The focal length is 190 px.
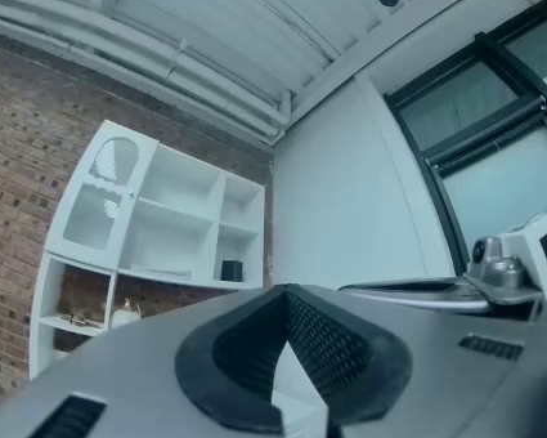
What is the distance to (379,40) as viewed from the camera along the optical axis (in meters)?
0.977

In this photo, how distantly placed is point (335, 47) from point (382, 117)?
0.846 meters

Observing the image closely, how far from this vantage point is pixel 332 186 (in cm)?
124.0

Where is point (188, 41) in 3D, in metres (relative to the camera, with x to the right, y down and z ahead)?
(-0.716, -1.411, 1.124)

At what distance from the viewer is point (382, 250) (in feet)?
2.936

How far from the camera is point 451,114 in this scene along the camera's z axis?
0.911m

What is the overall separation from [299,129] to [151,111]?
128.4 cm

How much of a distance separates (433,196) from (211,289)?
1404mm

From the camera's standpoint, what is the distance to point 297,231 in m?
1.405

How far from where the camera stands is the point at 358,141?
1.142 m

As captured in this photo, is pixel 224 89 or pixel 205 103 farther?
pixel 205 103

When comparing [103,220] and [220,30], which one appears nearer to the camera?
[103,220]

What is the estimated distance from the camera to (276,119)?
1.438 m

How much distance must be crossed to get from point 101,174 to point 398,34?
2.016m

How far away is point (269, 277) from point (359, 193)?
89.9 cm

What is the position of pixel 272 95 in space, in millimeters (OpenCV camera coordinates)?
(-19, -1188, 1653)

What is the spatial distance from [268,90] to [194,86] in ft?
2.411

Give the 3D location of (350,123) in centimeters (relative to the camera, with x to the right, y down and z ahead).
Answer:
(55.4, -67.6, 121.9)

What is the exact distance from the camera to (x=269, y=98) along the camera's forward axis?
167.7 cm

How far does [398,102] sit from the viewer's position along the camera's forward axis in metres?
1.222
